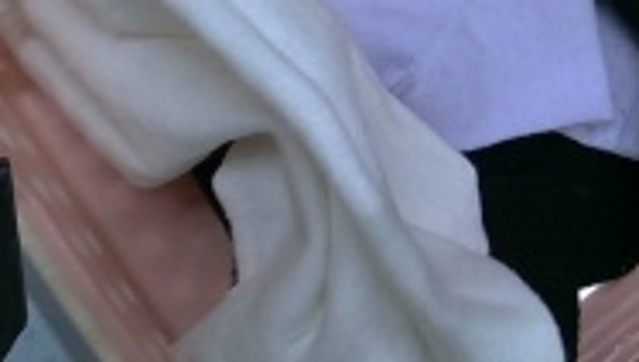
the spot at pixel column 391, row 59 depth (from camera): 200 millimetres
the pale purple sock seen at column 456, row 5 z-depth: 210 millimetres
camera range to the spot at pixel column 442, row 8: 208 millimetres
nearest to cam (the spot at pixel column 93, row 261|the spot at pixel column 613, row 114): the spot at pixel column 93, row 261
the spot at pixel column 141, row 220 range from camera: 206 millimetres
